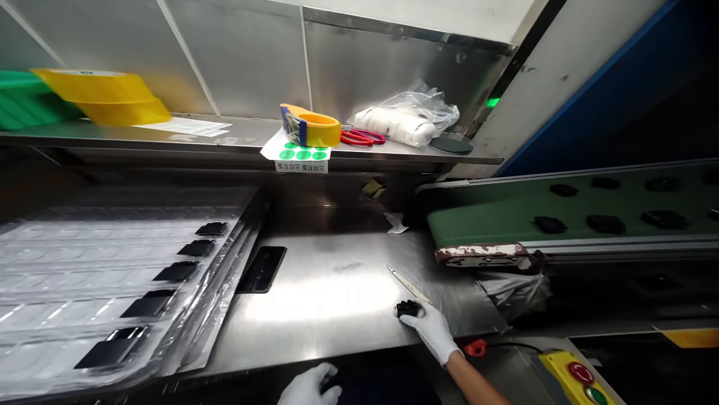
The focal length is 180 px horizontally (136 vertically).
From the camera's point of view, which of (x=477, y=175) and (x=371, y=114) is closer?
(x=371, y=114)

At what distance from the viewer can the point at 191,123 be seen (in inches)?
14.90

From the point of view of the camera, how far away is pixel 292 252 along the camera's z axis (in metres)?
0.572

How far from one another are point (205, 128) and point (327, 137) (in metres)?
0.252

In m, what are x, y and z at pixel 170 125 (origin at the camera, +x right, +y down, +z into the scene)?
(-0.388, -0.201, 0.351)

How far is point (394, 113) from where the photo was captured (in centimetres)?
41.8

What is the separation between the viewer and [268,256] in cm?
68.4

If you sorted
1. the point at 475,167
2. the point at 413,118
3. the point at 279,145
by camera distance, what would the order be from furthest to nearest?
the point at 475,167
the point at 413,118
the point at 279,145

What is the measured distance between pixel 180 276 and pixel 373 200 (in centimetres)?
58.2

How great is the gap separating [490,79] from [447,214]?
46.8cm

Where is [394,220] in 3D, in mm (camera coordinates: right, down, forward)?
(105, 94, 687)

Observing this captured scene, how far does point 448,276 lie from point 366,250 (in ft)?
0.903

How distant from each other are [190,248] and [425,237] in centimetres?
66.0

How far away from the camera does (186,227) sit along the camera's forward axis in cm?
44.0

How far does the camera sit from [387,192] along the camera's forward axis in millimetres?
722

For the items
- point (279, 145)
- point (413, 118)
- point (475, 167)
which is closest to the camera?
point (279, 145)

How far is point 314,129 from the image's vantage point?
31.4cm

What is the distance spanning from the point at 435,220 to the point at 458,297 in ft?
0.956

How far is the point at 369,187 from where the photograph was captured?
2.216ft

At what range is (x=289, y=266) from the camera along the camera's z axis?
0.527m

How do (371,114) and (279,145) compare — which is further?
(371,114)

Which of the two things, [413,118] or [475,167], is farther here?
[475,167]

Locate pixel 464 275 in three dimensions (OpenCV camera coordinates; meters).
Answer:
(0.312, 0.309, 0.571)
